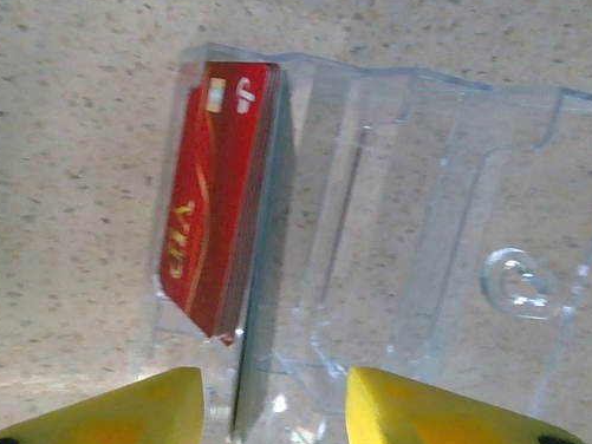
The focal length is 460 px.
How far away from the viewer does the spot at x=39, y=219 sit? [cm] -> Close to 17.0 cm.
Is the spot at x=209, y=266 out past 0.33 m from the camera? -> no
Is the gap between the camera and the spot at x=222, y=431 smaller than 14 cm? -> no
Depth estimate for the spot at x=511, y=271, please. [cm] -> 23.9 cm.
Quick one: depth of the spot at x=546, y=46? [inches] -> I'd estimate 8.4 in.
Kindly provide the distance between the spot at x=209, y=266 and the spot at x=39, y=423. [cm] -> 8.4 cm
